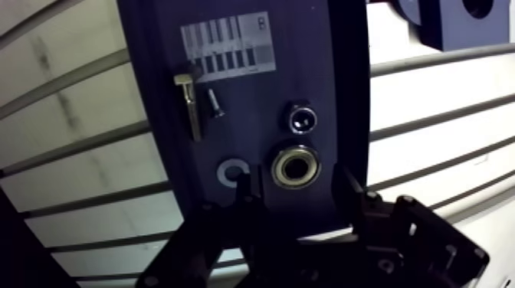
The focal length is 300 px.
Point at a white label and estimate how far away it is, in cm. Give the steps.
Pixel: (227, 42)
Endpoints: (186, 54), (271, 40)
Size in pixels = sqrt((271 - 186)^2 + (54 - 40)^2) = 86 px
Real size ≈ 5.0 cm
Depth = focal length * real size / size in pixels = 300 * 5.0 / 86 = 17.4 cm
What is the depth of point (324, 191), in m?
0.216
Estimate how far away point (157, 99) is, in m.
0.158
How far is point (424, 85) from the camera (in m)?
0.185
